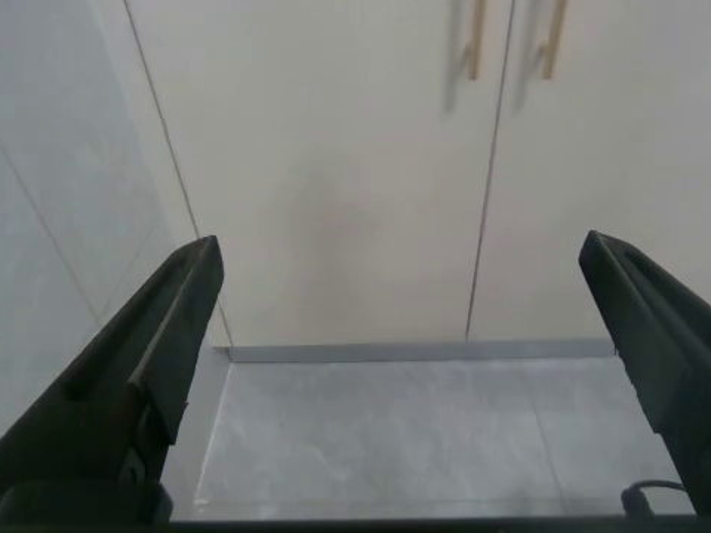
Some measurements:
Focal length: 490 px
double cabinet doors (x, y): (x=489, y=148)
